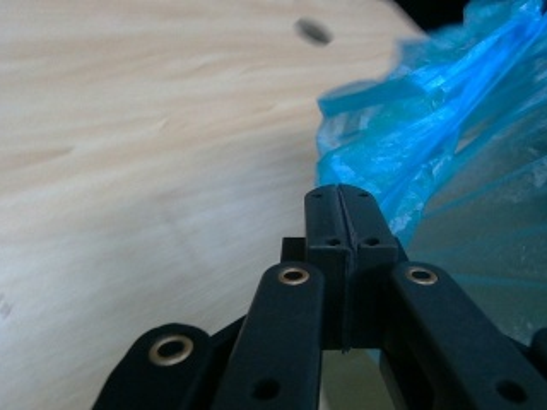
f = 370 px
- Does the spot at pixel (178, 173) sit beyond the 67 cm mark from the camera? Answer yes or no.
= No
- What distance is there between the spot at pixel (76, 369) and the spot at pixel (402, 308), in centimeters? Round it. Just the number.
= 18
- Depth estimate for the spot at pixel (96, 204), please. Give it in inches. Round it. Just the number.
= 9
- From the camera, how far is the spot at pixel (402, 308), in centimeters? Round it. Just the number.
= 7
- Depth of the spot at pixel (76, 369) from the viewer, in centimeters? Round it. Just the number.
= 19
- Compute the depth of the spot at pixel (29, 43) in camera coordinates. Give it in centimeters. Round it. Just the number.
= 29
